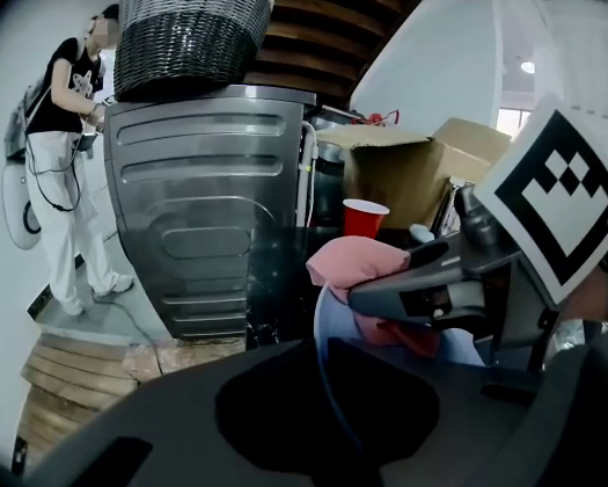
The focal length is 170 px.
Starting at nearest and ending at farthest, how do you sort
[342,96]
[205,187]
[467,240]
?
[467,240] → [205,187] → [342,96]

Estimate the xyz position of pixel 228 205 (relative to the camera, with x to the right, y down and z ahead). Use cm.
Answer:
(-19.1, -9.6, 42.8)

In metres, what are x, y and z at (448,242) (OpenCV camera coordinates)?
(0.108, -0.002, 0.106)

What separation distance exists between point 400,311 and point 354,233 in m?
0.183

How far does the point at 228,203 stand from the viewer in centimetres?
42.6

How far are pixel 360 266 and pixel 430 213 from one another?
1.444 feet

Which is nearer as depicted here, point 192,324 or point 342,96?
point 192,324

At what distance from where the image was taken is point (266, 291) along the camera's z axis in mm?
186

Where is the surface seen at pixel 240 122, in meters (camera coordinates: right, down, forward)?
(-0.146, -0.271, 0.345)

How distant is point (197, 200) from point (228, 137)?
166 millimetres

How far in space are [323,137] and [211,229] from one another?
39.6 centimetres

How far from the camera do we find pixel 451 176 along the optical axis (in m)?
0.368

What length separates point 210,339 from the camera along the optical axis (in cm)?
64.0

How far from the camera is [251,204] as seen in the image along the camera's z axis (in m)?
0.442

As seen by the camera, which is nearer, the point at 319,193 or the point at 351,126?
the point at 351,126

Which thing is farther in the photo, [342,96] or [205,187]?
[342,96]

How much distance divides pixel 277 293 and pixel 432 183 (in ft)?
1.543

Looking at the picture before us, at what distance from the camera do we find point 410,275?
0.323 ft

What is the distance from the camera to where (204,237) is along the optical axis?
0.448 m

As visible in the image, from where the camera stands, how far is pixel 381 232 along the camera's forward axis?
1.268ft

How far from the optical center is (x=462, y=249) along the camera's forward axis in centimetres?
8.0

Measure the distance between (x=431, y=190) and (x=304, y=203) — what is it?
0.355 meters

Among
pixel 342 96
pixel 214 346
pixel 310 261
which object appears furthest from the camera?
pixel 342 96
